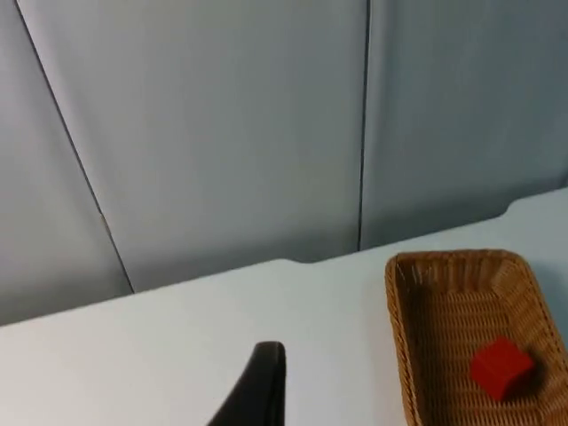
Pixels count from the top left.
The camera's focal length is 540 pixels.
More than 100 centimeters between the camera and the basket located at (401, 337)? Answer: no
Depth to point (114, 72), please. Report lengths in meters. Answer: Depth: 0.660 meters.
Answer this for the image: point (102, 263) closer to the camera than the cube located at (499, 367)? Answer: no
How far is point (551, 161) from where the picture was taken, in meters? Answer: It's about 0.936 meters away.
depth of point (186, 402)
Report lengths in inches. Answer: Somewhere near 28.2 inches.
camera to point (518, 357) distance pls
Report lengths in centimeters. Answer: It's about 66.3 centimeters away.
